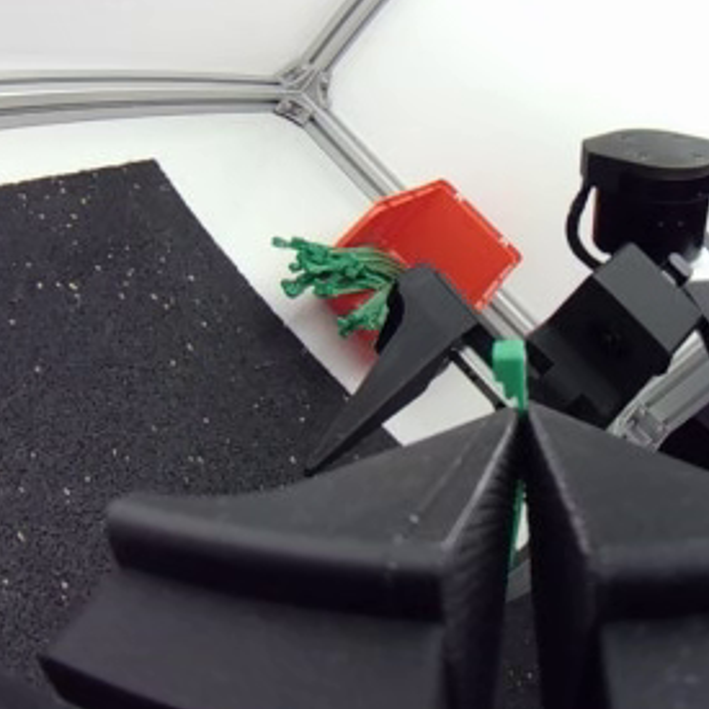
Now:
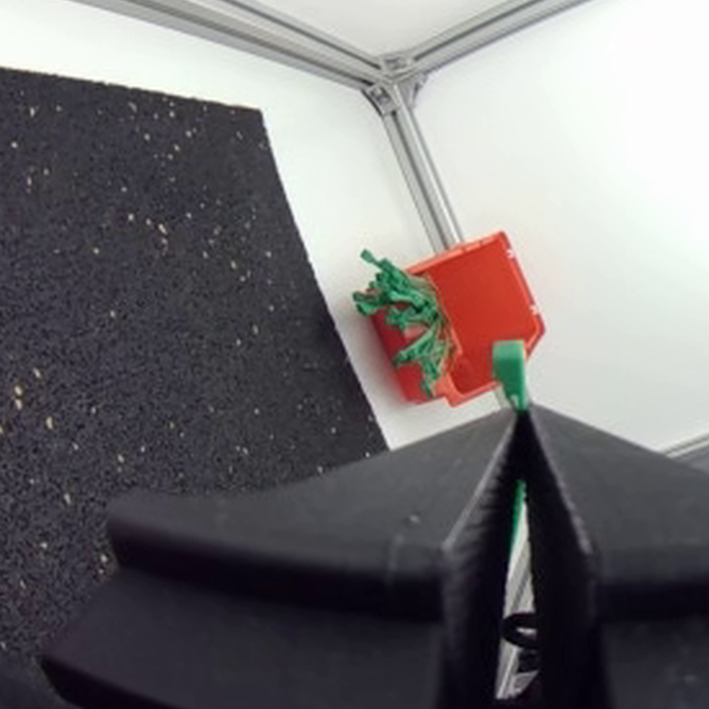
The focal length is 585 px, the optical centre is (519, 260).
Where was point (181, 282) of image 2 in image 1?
[101, 325]
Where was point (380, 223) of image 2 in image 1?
[324, 217]
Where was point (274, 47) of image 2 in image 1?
[158, 103]
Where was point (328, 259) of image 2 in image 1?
[260, 265]
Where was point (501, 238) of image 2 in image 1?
[442, 185]
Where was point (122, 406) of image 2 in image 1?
[60, 445]
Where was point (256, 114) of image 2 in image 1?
[150, 164]
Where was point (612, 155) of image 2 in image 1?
[526, 67]
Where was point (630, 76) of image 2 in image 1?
out of view
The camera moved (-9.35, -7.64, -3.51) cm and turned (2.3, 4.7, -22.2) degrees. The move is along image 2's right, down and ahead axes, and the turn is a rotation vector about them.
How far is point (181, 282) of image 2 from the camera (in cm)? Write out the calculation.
Same point in image 1: (101, 325)
Lens distortion: too large to triangulate
Depth by eye ≈ 34.7 cm
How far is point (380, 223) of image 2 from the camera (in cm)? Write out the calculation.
Same point in image 1: (324, 217)
Lens distortion: too large to triangulate
Depth by eye ≈ 71.6 cm
